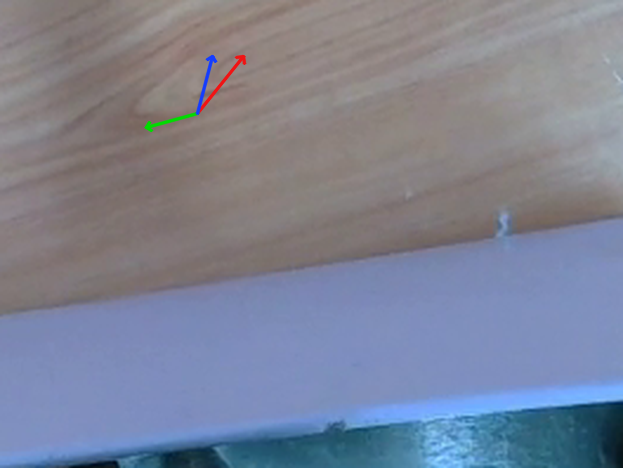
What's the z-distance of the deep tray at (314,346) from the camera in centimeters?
11.4 cm
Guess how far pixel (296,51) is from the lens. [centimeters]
13.8 cm
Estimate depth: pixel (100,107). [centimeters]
14.0 cm
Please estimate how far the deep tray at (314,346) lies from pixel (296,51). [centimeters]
4.3 cm
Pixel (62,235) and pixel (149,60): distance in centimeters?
2.8 cm
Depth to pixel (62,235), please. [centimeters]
14.5 cm
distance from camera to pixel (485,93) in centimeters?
14.0 cm
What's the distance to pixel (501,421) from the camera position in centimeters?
14.9 cm
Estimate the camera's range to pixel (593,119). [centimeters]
14.1 cm
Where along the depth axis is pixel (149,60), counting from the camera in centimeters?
13.8 cm
